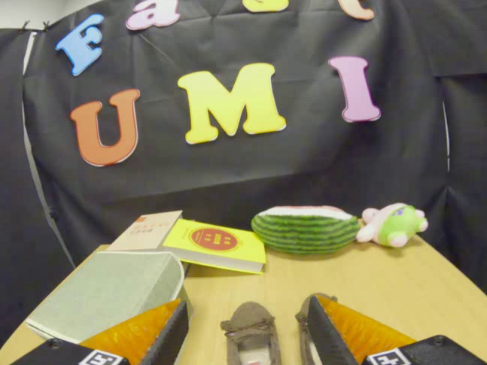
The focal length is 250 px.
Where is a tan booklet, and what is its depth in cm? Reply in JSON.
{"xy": [144, 235], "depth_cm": 65.8}
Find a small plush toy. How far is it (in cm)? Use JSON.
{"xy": [399, 220], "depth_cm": 52.7}
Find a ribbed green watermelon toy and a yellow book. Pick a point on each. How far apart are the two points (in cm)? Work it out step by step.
Ribbed green watermelon toy: at (302, 230), depth ≈ 61.8 cm
Yellow book: at (211, 245), depth ≈ 64.1 cm
Offset in the image plane ≈ 23.9 cm
Depth offset = 64.1 - 61.8 = 2.3 cm
Distance = √(offset in the image plane² + depth offset²) = √(23.9² + 2.3²) = 24.0 cm
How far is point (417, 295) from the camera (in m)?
0.408
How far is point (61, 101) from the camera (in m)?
0.786
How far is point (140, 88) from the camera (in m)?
0.794
